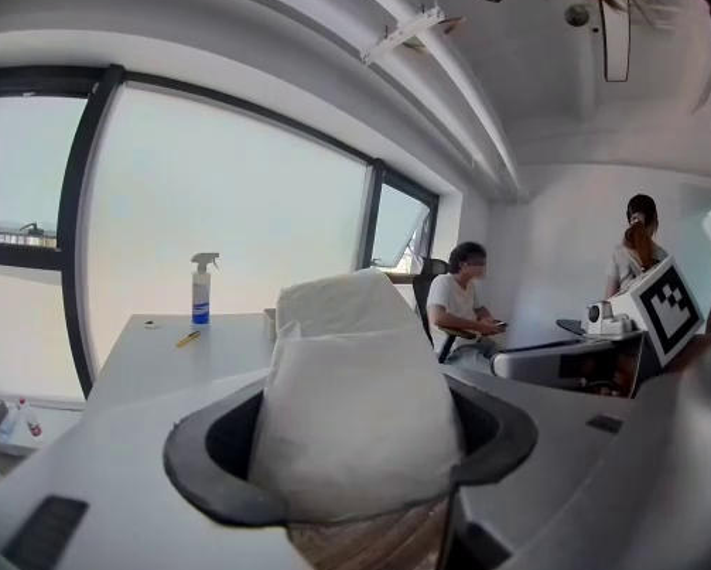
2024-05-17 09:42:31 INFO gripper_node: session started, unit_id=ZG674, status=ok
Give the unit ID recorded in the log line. ZG674
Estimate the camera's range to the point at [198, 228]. about 89.4cm
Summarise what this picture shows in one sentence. A wide-angle view of a bright room shows a white packet held close to the camera, a table with a spray bottle by frosted windows, and two people in the background.
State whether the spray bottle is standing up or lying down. The spray bottle is standing upright.
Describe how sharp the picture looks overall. Somewhat soft and smeared
